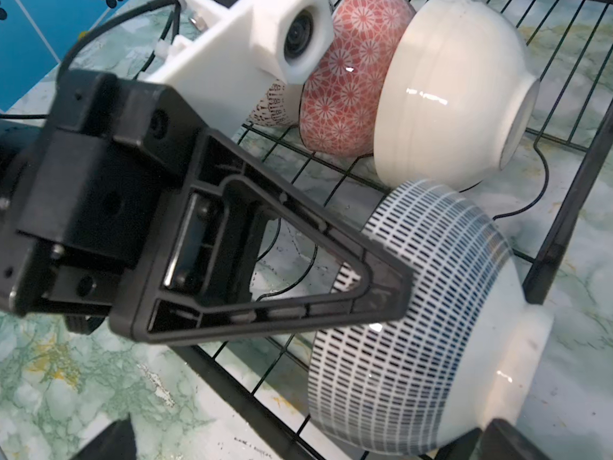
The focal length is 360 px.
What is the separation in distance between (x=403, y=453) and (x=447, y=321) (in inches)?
2.23

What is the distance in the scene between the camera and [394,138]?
0.207m

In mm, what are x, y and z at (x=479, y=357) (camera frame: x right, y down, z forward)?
(61, 42, 128)

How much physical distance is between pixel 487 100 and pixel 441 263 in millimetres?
113

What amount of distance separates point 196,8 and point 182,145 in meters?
0.066

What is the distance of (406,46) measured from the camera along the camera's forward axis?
7.80 inches

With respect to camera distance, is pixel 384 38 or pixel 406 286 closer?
pixel 406 286

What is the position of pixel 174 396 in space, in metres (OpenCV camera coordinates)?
(-0.094, 0.111, 0.250)

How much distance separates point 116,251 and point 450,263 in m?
0.110

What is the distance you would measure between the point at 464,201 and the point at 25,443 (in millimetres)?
331

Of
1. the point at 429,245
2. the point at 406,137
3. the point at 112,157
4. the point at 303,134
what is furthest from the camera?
the point at 303,134

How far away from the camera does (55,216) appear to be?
0.092 m

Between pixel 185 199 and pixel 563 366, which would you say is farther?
pixel 563 366

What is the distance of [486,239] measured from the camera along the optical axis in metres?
0.140

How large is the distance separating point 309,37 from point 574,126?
228 millimetres

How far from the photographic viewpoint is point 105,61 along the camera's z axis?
18.48 inches

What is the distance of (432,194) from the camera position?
14.5 cm

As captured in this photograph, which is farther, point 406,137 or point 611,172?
point 611,172

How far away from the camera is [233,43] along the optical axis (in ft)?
0.453

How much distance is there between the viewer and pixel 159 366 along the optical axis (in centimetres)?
26.3

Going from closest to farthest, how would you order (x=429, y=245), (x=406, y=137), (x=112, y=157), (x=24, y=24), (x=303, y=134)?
1. (x=112, y=157)
2. (x=429, y=245)
3. (x=406, y=137)
4. (x=303, y=134)
5. (x=24, y=24)

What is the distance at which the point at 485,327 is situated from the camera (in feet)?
0.421

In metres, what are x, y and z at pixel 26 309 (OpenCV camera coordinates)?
(-0.072, 0.019, 0.089)
